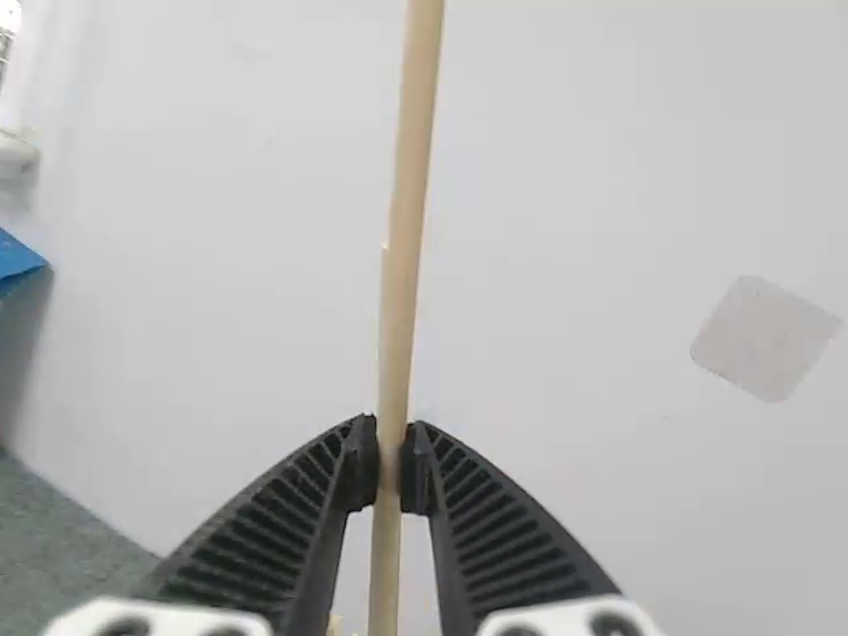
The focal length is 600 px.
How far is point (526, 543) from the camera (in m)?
0.090
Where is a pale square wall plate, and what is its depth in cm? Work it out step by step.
Pixel: (763, 337)
Endpoints: (738, 386), (790, 292)
Apparent size = sqrt((790 - 738)^2 + (386 - 292)^2) = 107 px
Physical size ≈ 5.8 cm
Distance = focal length * physical size / apparent size = 600 * 5.8 / 107 = 32.5 cm
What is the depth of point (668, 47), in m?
0.323
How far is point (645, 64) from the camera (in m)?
0.328
